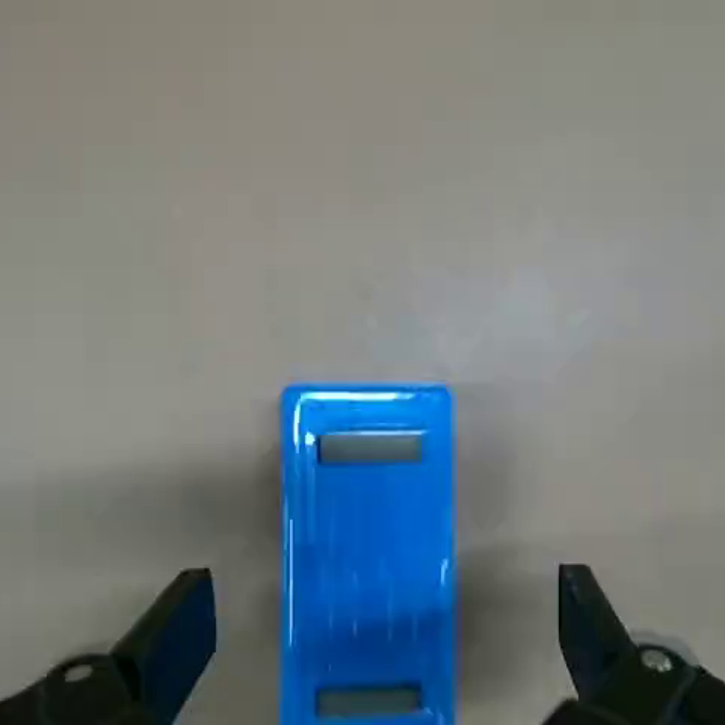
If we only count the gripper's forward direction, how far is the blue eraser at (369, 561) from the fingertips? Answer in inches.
0.5 in
